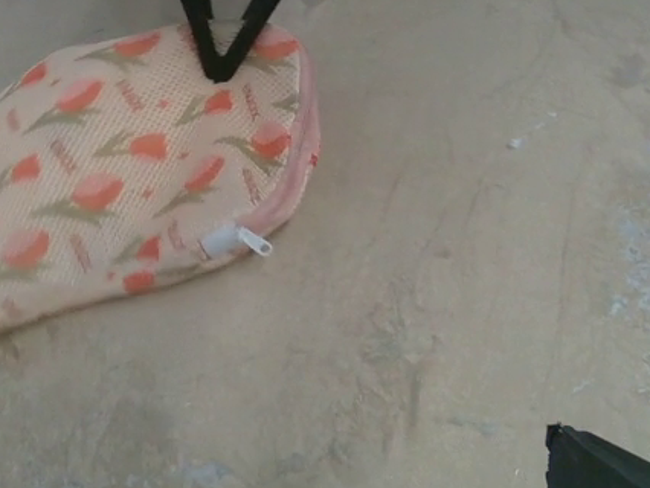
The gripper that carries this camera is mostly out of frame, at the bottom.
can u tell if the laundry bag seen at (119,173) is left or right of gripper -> Left.
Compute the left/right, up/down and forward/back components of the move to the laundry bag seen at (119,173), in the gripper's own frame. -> 84mm left; 30mm down; 262mm forward.
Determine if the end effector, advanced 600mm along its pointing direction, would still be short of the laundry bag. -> No.
